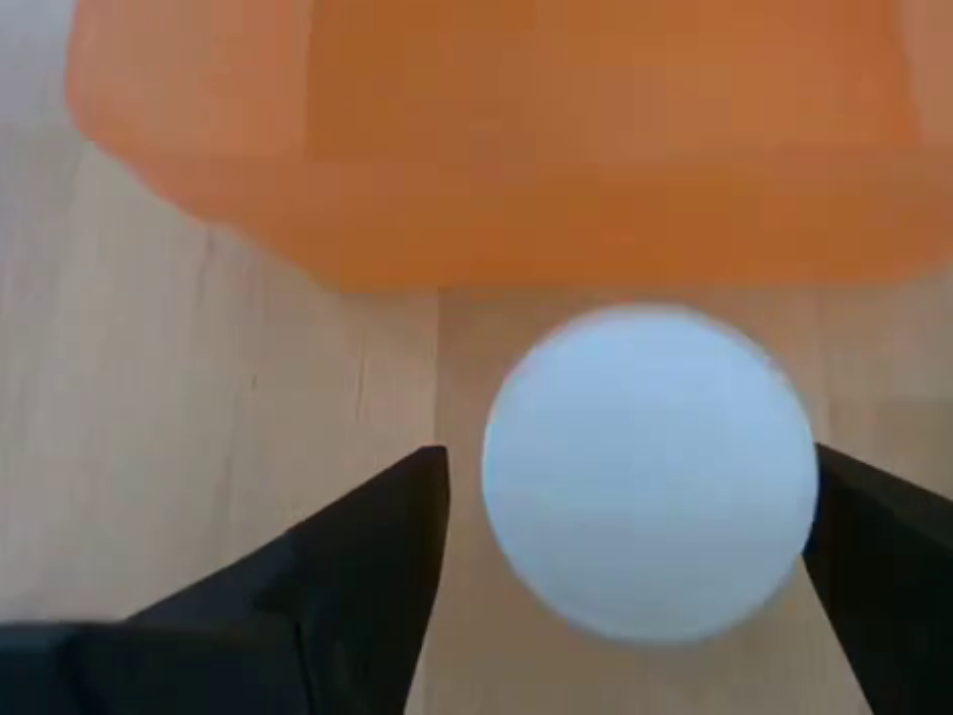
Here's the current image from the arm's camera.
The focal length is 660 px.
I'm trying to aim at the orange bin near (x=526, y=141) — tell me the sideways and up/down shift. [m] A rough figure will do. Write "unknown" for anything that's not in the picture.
0.02 to the left / 0.05 up
